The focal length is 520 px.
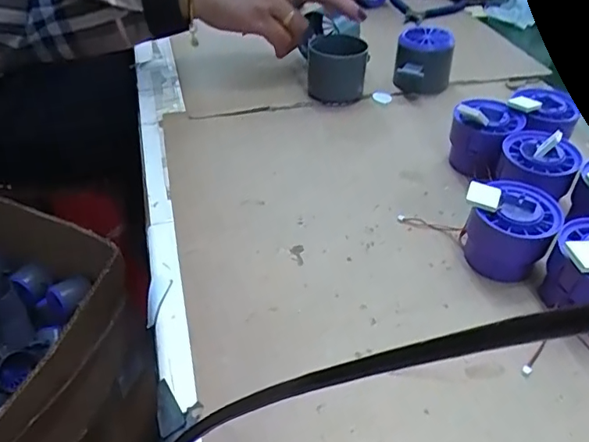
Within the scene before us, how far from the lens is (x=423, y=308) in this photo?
34.3 cm

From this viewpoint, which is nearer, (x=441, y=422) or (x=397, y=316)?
(x=441, y=422)

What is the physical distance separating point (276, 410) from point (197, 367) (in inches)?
2.30

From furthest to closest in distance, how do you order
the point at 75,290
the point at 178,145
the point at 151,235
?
1. the point at 75,290
2. the point at 178,145
3. the point at 151,235

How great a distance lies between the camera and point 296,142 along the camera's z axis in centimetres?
49.0

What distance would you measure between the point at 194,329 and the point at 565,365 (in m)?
0.226

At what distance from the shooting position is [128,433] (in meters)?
0.877

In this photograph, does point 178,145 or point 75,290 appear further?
point 75,290

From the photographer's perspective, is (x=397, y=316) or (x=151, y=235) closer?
(x=397, y=316)

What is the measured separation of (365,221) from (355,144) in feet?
0.319

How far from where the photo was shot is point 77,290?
79.4 cm

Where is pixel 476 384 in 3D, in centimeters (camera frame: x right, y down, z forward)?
(10.6, 9.5, 30.5)

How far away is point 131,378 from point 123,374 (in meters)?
0.016

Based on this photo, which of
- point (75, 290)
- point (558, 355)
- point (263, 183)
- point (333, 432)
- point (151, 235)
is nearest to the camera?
point (333, 432)

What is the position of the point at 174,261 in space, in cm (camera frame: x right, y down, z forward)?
(-8.4, 2.8, 36.7)

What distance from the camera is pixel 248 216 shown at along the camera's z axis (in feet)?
1.329

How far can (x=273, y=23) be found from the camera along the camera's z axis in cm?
54.7

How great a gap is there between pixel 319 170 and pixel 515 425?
0.822 ft

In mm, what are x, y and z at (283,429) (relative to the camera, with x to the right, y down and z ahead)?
(-6, 109, 274)

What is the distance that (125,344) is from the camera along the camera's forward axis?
77.8 centimetres

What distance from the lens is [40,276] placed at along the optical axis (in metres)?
0.830

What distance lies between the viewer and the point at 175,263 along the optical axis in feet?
1.202

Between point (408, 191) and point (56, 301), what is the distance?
605mm
